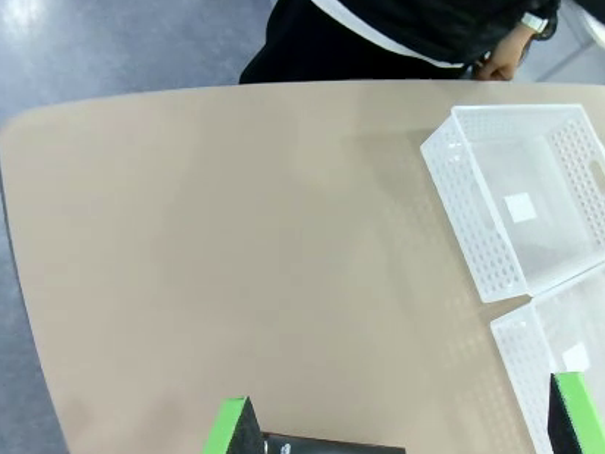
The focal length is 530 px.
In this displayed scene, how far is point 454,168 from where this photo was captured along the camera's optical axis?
0.549 m

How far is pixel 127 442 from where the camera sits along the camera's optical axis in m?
0.357

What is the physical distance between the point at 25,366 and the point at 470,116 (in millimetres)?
1063

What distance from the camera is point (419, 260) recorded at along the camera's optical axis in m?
0.537

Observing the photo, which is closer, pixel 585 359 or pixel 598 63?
pixel 585 359

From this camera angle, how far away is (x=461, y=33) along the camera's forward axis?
70.9 cm

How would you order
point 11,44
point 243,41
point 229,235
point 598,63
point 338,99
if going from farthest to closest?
point 243,41 → point 11,44 → point 598,63 → point 338,99 → point 229,235

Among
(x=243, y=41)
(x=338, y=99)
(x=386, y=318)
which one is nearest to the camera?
(x=386, y=318)

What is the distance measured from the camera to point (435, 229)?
1.845 feet

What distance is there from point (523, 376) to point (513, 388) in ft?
0.085

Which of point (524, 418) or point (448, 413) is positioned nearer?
point (448, 413)

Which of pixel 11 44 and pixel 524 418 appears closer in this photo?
pixel 524 418

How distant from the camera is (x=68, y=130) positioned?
0.421 metres

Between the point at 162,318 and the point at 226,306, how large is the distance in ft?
0.181

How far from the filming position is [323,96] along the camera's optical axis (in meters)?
0.558

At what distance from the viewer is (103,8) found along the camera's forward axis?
59.48 inches

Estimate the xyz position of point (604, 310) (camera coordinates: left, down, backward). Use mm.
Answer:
(-420, 115, -655)

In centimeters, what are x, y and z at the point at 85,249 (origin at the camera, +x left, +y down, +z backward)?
(17.1, 1.6, -39.6)

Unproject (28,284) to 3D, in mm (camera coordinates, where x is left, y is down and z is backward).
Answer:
(208, 41, -366)

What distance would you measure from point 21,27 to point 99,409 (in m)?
1.422

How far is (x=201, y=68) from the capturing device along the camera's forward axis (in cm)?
159.1

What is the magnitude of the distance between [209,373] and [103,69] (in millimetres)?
1287
